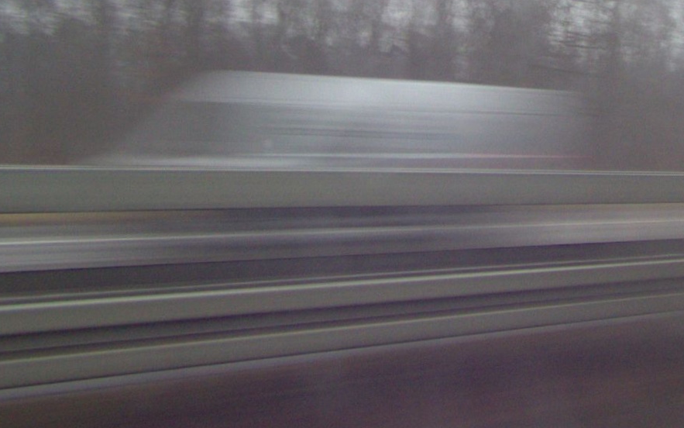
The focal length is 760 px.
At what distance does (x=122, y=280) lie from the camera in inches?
155

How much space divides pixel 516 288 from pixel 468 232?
1.82ft

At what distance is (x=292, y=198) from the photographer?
149 inches

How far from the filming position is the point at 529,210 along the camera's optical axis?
4.29m

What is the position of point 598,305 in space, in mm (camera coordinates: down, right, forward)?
(512, 1479, 4287)

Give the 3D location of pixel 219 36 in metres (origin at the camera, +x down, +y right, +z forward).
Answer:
(-8.44, -5.95, 38.51)

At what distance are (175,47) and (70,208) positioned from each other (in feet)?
138

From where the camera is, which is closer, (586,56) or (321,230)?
(321,230)

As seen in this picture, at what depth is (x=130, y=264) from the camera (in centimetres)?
403

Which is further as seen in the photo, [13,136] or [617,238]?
[617,238]

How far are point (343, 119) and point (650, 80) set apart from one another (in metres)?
32.5

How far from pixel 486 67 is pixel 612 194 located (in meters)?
38.8

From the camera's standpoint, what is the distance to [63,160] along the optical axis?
344 centimetres

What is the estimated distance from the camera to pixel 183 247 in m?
4.04

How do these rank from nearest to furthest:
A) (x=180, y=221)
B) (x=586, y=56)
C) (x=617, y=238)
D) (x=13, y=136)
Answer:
(x=13, y=136)
(x=180, y=221)
(x=617, y=238)
(x=586, y=56)

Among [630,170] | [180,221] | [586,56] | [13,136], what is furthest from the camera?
[586,56]

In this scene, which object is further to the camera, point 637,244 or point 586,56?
point 586,56

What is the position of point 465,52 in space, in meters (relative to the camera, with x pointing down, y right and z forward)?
(-8.68, 6.93, 41.68)

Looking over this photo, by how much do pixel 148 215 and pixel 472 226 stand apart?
193cm

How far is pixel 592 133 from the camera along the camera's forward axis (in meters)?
12.9

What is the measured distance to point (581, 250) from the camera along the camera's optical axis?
5172mm

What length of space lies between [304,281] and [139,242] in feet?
2.56

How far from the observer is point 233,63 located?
3863 centimetres
